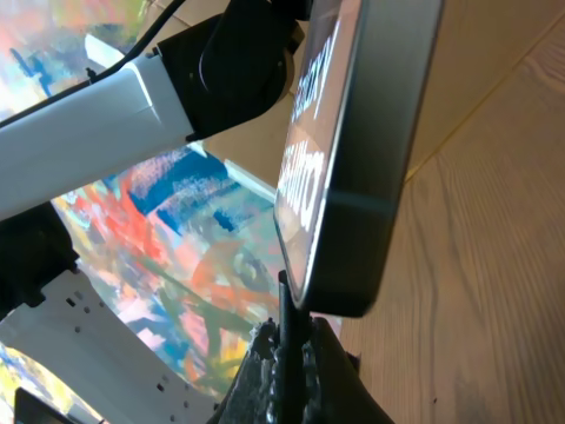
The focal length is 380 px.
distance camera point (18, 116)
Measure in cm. 23.8 cm
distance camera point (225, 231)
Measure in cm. 97.3 cm
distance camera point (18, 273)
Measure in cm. 28.6 cm
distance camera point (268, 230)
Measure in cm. 93.3 cm
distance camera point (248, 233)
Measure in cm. 95.7 cm
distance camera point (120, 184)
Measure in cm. 99.3 cm
